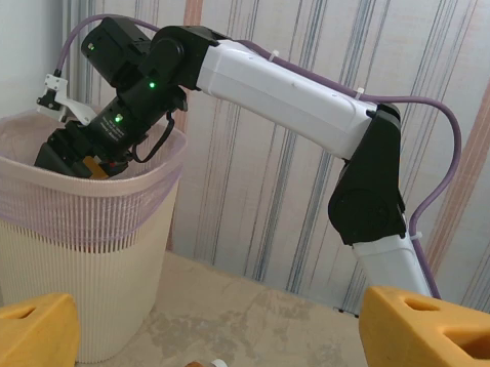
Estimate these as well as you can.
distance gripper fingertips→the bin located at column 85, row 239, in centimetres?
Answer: 40.1
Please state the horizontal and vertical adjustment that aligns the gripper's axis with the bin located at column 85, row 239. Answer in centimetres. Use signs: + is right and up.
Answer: [-15.0, -21.3]
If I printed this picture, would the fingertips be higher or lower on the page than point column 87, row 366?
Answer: higher
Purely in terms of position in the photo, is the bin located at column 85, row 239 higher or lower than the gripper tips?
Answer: higher
